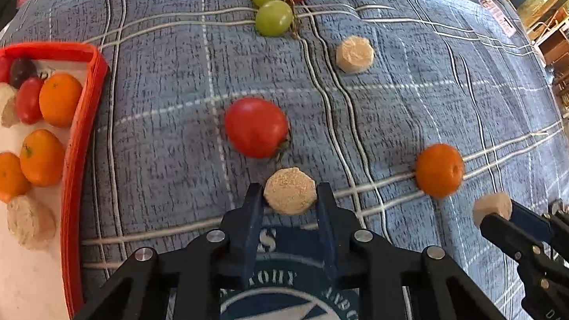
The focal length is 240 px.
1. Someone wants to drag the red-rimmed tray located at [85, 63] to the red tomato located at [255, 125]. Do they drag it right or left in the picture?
right
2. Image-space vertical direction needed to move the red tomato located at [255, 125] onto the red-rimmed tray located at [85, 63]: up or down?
up
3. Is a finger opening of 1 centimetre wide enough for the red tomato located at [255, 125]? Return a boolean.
false
